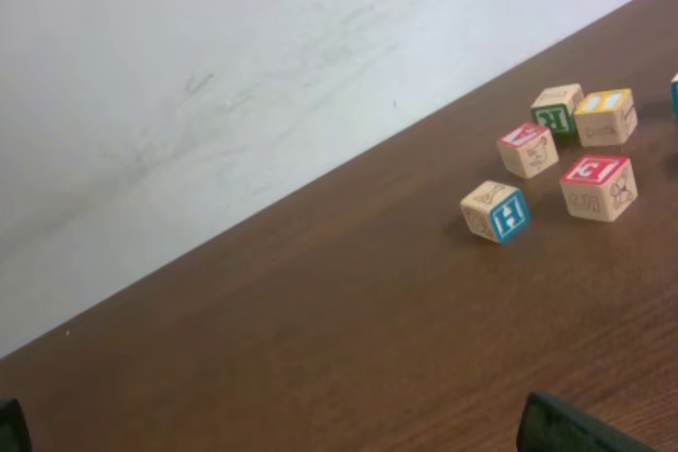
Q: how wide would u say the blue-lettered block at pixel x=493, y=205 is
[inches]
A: I'd put it at 1.6 inches.
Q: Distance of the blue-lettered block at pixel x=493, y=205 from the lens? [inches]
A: Around 13.6 inches.
